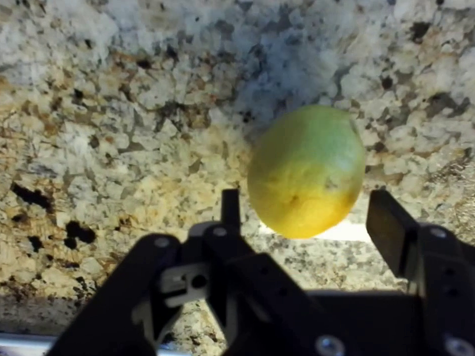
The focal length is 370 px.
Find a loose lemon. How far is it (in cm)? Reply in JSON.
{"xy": [307, 170], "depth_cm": 15.8}
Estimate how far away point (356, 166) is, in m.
0.164
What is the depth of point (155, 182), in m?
0.242
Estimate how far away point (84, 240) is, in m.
0.271
